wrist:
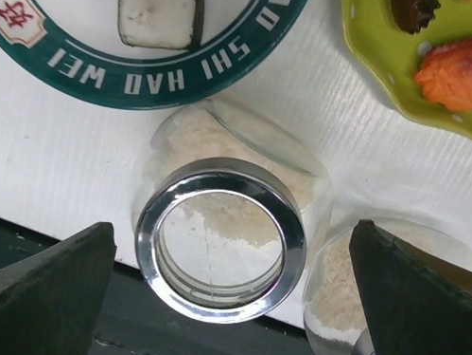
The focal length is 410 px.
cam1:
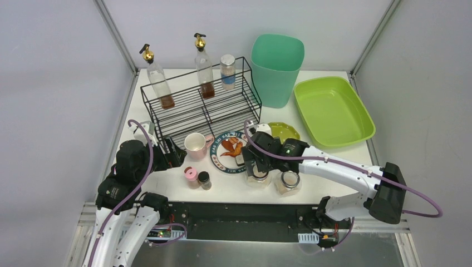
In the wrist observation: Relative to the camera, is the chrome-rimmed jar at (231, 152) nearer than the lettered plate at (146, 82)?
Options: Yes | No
Yes
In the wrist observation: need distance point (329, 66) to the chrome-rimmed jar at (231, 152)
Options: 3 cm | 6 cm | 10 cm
10 cm
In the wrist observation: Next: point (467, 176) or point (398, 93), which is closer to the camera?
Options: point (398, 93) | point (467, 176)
point (398, 93)
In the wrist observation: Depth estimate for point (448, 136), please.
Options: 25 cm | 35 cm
25 cm
